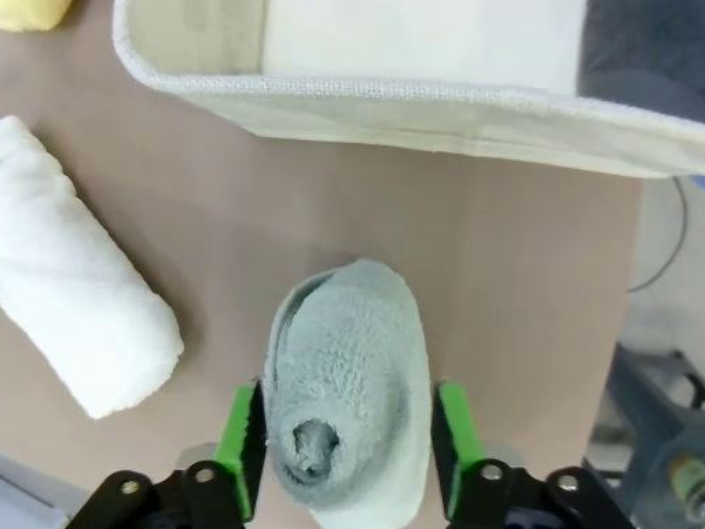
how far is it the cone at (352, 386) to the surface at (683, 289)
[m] 1.345 meters
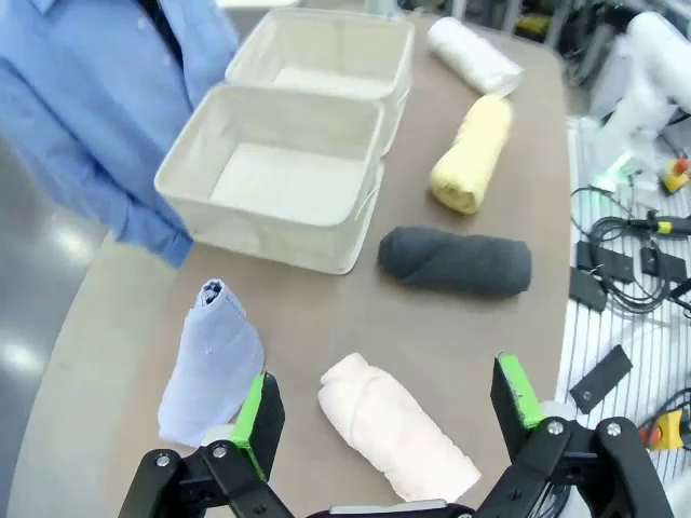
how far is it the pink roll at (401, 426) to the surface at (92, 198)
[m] 0.589 meters
